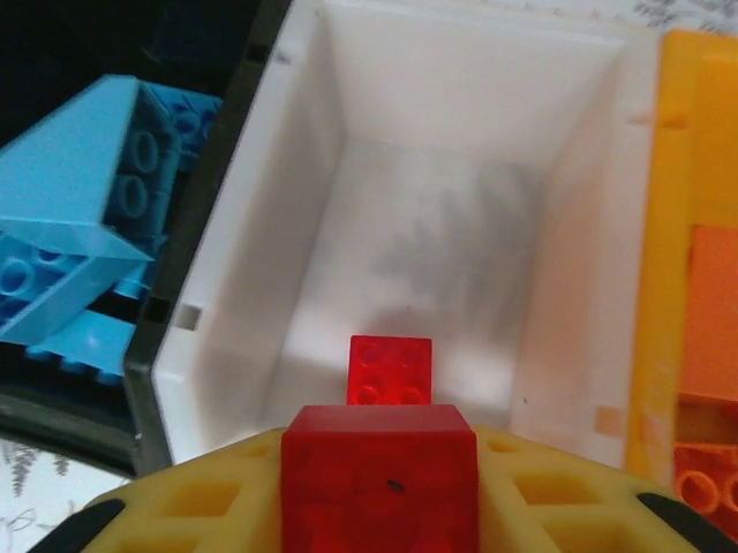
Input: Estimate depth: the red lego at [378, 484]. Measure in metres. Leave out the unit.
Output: 0.070
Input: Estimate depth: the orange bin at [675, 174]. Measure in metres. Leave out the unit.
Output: 0.124
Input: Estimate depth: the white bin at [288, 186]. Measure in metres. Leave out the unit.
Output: 0.156
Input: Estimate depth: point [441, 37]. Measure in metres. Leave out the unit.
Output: 0.163
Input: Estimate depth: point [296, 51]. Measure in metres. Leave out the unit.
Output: 0.146
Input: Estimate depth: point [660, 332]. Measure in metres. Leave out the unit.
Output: 0.111
